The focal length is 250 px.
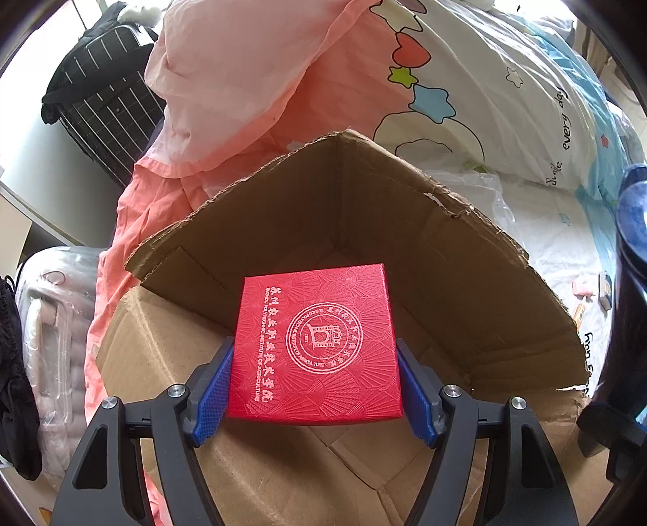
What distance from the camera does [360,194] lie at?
0.172 m

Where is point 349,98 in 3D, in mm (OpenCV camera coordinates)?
(40, -203, 228)

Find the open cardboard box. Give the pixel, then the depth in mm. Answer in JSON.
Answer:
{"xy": [465, 283], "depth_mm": 146}

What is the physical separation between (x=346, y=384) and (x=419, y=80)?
0.311 meters

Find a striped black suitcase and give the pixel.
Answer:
(105, 109)

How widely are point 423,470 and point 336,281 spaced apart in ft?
0.738

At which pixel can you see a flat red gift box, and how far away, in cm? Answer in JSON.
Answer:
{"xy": [316, 344], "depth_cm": 9.5}

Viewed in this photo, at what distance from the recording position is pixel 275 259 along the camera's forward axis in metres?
0.225

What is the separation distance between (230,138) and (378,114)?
17.9cm

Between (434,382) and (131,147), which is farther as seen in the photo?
(131,147)

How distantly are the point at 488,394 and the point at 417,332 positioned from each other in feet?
0.339

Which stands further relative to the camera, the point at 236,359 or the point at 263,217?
the point at 263,217

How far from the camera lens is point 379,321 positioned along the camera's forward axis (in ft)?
0.314

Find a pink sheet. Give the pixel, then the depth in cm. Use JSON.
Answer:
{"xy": [243, 101], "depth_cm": 18.8}

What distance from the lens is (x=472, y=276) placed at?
0.448 feet

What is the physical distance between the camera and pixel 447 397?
69 mm

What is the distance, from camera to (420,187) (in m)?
0.125

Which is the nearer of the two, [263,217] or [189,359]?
[189,359]

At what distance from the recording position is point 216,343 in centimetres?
17.3

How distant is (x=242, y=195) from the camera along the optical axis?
13.5 cm

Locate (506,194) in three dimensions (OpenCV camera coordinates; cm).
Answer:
(30.5, -13.0, 29.0)
